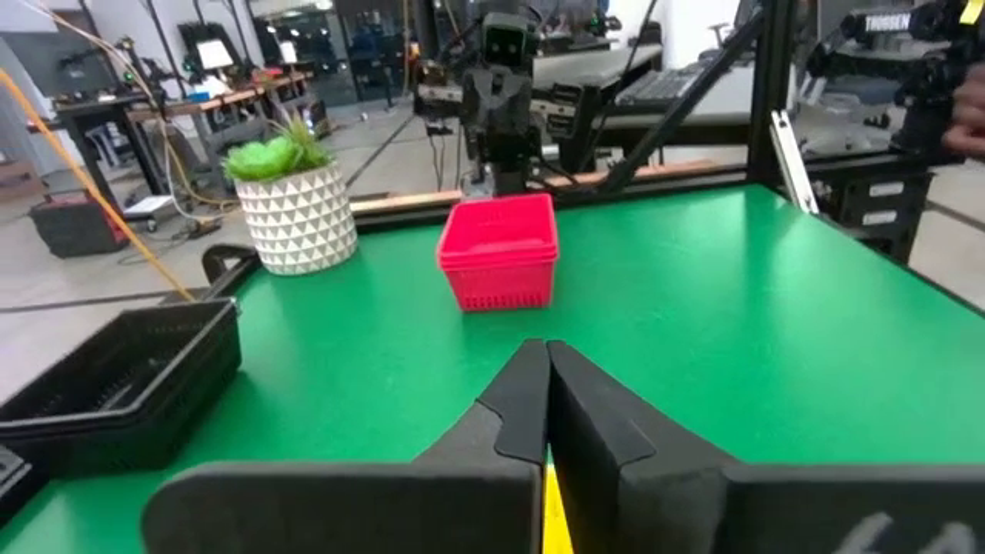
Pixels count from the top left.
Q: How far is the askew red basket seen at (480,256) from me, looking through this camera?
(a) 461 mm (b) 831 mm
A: (a)
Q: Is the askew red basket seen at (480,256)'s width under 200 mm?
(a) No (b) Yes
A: (b)
